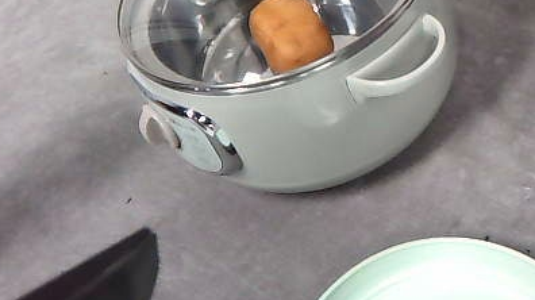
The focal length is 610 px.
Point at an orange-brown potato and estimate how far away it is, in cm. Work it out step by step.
Pixel: (293, 37)
Edges: (261, 46), (316, 15)
Apparent size = sqrt((316 - 261)^2 + (46 - 15)^2) = 63 px
True size: about 4.9 cm
Distance = focal length * true size / apparent size = 610 * 4.9 / 63 = 47.4 cm
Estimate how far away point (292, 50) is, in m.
0.457
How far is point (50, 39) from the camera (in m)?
0.704
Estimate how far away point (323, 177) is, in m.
0.438
